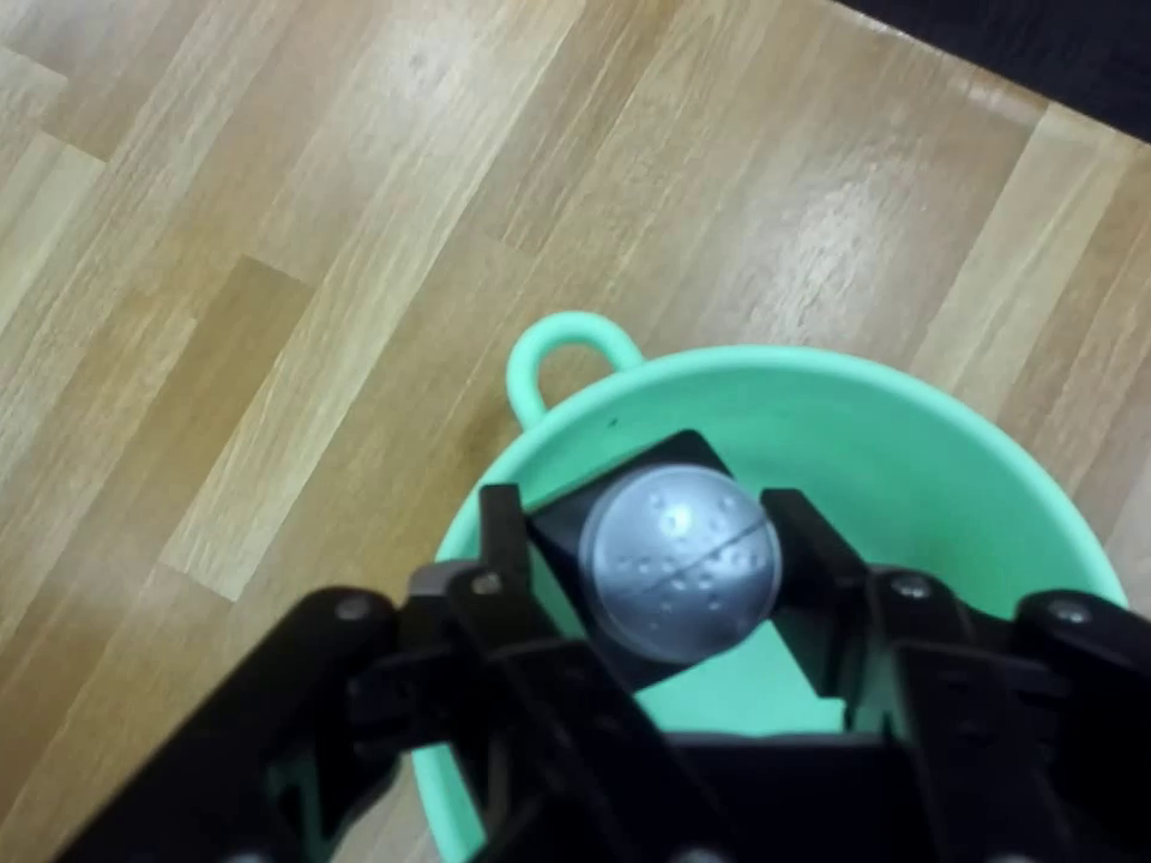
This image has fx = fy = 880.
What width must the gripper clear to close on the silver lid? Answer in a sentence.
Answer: That'd be about 0.032 meters.
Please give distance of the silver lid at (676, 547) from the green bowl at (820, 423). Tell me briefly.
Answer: Best guess: 0.094 meters.
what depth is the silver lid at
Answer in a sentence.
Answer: It's roughly 0.140 meters from the lens.
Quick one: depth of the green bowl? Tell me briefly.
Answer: 0.216 meters.
